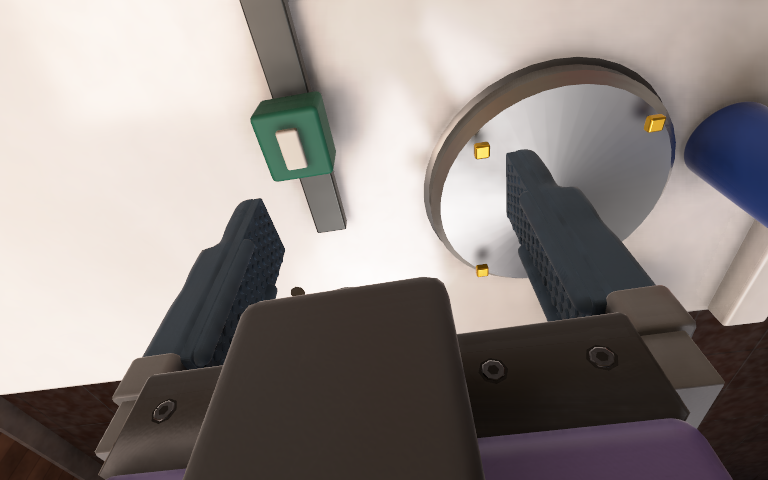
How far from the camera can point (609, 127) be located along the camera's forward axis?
316 mm

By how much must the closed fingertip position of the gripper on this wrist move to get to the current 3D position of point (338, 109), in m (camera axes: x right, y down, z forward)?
(-0.039, -0.096, 0.170)

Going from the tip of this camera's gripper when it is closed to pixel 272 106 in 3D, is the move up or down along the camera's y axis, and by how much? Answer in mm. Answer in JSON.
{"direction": "up", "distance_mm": 84}

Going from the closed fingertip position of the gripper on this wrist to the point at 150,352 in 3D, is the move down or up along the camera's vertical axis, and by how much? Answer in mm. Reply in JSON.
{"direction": "down", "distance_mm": 43}

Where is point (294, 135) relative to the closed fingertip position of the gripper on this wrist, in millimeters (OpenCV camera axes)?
(-65, -61, 122)

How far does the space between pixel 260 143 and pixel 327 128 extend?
0.05 meters

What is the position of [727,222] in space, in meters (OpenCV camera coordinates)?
(0.366, -0.019, 0.415)

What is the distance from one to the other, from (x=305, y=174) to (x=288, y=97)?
0.195 feet

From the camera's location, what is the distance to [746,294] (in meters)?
0.44

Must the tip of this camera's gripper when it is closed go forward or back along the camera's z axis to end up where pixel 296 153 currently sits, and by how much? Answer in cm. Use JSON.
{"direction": "forward", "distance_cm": 13.0}

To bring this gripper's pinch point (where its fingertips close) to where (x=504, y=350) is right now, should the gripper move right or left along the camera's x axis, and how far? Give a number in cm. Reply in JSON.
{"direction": "right", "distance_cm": 2.0}

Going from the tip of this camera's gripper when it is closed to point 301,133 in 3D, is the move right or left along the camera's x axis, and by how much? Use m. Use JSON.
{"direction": "left", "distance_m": 0.061}

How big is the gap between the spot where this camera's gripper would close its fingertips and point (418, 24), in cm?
19.9

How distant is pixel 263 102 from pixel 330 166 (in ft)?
0.23

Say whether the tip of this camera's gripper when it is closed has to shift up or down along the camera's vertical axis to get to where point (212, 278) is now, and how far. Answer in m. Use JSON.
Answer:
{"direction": "down", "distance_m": 0.026}

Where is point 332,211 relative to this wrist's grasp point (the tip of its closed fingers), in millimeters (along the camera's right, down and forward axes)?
(-50, -13, 216)

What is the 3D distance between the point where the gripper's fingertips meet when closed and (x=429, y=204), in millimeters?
235

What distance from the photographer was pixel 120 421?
0.280 feet

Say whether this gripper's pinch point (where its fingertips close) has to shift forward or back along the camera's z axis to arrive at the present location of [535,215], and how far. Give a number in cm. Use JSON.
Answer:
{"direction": "back", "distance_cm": 4.5}

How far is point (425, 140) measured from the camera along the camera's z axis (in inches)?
13.68
